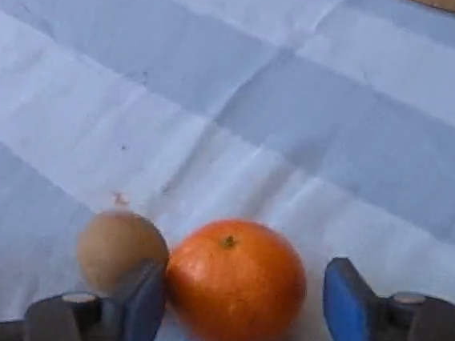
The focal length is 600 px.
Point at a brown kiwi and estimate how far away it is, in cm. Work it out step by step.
Location: (116, 240)
Edges: (79, 265), (155, 226)
Apparent size = sqrt((155 - 79)^2 + (265 - 226)^2) = 85 px
True size ≈ 2.4 cm
Distance = focal length * true size / apparent size = 600 * 2.4 / 85 = 16.9 cm
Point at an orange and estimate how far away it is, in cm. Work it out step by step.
Location: (236, 280)
Edges: (180, 318), (296, 253)
Apparent size = sqrt((296 - 180)^2 + (318 - 253)^2) = 133 px
True size ≈ 3.3 cm
Distance = focal length * true size / apparent size = 600 * 3.3 / 133 = 14.9 cm
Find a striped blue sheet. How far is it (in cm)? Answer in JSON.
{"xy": [54, 52], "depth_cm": 26.3}
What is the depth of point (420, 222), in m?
0.203
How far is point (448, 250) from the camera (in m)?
0.194
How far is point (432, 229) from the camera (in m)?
0.201
